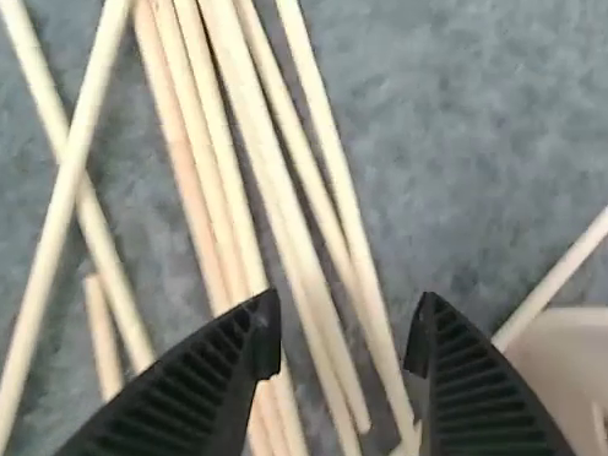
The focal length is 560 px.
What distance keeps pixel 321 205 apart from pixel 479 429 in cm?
10.2

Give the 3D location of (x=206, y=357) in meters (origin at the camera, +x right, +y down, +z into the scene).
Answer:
(-0.019, 0.025, 0.109)

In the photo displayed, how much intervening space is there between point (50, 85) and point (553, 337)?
0.183 metres

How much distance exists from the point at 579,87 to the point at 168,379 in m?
0.175

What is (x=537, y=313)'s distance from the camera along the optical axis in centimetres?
20.7

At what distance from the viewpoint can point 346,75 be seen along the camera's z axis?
18.1 centimetres

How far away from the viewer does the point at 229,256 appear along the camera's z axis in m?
0.178

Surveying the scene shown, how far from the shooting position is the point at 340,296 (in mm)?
194

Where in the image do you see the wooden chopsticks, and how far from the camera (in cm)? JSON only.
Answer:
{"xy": [266, 168], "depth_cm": 17.5}

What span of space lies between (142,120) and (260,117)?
36 millimetres

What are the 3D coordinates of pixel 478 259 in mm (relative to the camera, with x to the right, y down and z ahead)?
(64, 11, 204)

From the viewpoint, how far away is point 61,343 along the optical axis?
176 millimetres

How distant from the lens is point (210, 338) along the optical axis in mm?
113

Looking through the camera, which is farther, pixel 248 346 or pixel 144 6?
pixel 144 6

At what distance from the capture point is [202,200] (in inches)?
6.89

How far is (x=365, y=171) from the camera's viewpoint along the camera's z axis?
18.9 centimetres

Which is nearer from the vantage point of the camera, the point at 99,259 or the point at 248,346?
the point at 248,346
